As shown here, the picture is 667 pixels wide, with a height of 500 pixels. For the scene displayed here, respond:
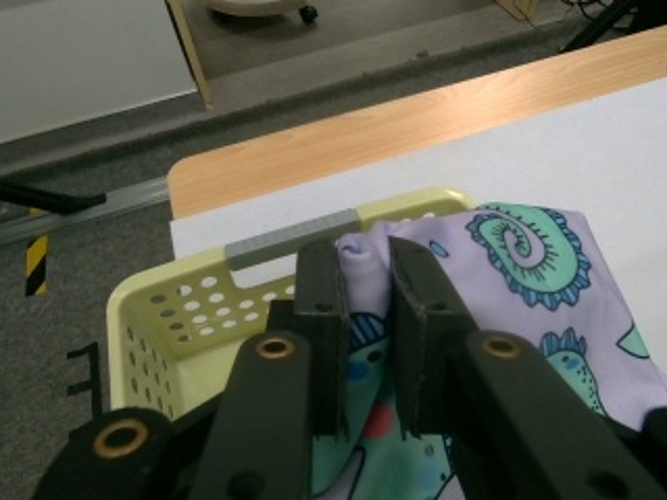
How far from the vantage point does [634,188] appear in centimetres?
37.1

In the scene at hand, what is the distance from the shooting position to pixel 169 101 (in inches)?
53.01

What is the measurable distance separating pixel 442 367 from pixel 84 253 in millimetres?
1194

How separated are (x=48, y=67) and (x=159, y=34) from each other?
0.297m

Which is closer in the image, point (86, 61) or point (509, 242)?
point (509, 242)

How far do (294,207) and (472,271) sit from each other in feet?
0.881

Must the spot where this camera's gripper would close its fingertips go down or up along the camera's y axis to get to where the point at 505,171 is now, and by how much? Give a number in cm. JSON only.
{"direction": "up", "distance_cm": 7.3}

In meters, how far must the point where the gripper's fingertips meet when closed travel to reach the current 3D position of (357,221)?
0.149

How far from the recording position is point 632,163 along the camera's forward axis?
0.386 meters

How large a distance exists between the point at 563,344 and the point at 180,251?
0.301m

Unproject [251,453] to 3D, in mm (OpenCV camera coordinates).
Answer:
(-9, 23, 51)

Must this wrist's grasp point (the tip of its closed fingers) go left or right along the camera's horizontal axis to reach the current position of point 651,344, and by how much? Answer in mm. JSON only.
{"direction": "right", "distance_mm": 198}

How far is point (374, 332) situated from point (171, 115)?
1.427 meters

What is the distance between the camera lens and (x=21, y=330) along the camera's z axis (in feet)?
3.197

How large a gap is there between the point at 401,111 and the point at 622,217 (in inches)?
8.79

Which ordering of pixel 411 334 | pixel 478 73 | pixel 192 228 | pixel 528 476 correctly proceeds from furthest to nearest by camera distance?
pixel 478 73, pixel 192 228, pixel 411 334, pixel 528 476

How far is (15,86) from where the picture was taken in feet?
3.747

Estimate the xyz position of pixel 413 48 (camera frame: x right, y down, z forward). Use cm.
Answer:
(26.8, -67.5, 152.6)

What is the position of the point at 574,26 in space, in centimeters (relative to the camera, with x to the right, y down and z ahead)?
(81.8, -76.3, 156.2)

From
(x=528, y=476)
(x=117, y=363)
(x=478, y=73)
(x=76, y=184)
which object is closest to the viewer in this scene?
(x=528, y=476)

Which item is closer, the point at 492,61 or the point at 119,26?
the point at 119,26

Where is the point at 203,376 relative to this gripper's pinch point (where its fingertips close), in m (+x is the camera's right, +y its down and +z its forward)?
(-0.091, 0.075, 0.179)

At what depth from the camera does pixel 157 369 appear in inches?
10.32

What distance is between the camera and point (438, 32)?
1.576 meters

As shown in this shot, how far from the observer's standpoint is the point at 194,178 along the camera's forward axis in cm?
42.8

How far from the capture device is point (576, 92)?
0.473 meters

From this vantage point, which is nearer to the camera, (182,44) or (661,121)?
(661,121)
